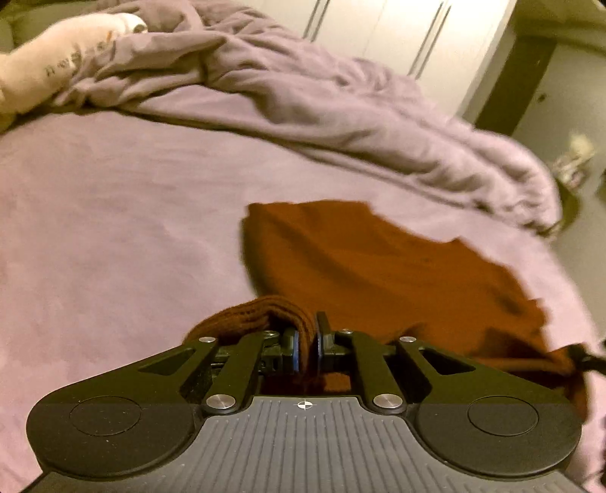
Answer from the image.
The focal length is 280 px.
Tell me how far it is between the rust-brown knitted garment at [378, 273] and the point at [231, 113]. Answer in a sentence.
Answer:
In the real scene, the rust-brown knitted garment at [378, 273] and the point at [231, 113] are separated by 38.7 centimeters, point to point.
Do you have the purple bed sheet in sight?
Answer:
yep
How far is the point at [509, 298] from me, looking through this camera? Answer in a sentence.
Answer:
The point at [509, 298] has a depth from the camera of 33.2 centimeters.
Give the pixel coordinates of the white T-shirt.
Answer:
This photo doesn't show any white T-shirt.
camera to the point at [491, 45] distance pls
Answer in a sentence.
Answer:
From the look of it, the point at [491, 45] is 134.9 centimeters from the camera.
